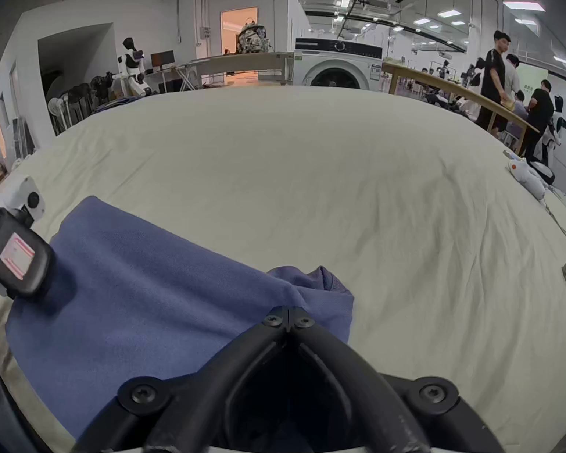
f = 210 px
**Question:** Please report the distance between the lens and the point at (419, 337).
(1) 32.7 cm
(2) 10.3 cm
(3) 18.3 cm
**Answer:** (2)

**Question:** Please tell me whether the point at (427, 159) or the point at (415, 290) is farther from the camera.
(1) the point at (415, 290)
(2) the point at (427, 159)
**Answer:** (2)

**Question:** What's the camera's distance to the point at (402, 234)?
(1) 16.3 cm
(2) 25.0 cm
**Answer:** (1)

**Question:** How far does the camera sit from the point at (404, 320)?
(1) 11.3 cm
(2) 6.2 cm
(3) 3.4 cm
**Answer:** (1)

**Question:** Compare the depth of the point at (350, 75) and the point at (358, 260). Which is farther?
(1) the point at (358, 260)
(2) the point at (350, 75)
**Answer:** (2)

